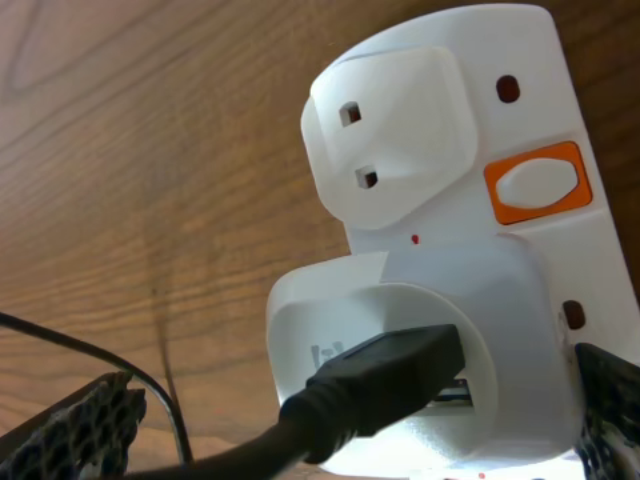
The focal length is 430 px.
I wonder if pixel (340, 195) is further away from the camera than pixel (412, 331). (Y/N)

Y.

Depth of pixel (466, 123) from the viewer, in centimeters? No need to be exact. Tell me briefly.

The distance between the lens and pixel (466, 123) is 10 centimetres.

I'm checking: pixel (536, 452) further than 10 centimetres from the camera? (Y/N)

N.

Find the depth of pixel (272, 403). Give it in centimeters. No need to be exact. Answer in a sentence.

Seen from the camera, pixel (272, 403) lies at a depth of 18 centimetres.

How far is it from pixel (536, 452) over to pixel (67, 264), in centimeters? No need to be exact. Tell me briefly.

The 3D distance between pixel (536, 452) and pixel (67, 264) comes to 27 centimetres.

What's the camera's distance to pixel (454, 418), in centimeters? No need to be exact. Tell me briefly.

The camera depth at pixel (454, 418) is 8 centimetres.

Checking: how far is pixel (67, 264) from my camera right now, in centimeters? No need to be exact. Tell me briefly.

The camera depth at pixel (67, 264) is 26 centimetres.

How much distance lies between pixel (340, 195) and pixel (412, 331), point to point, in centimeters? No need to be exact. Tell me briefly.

As the crow flies, pixel (340, 195) to pixel (412, 331) is 5 centimetres.

